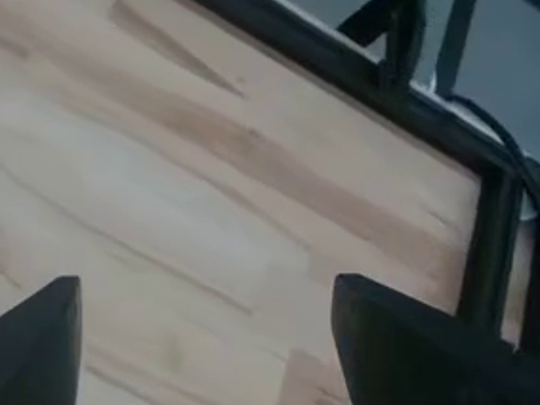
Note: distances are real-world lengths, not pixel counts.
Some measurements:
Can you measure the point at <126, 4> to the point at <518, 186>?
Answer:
30.5 cm
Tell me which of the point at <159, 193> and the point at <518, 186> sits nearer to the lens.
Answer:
the point at <159, 193>
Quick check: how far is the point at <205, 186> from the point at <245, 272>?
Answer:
5.7 cm
